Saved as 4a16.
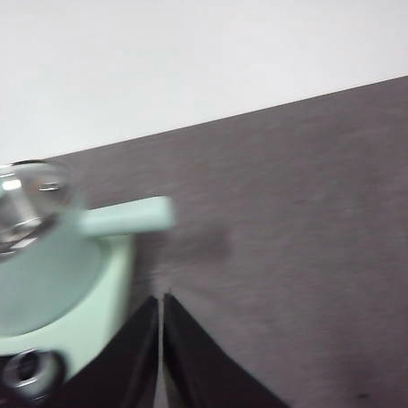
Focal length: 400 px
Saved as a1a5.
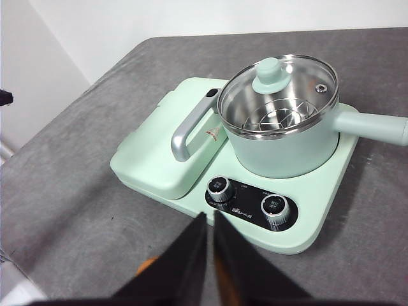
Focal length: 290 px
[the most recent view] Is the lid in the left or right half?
right

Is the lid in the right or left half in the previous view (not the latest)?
left

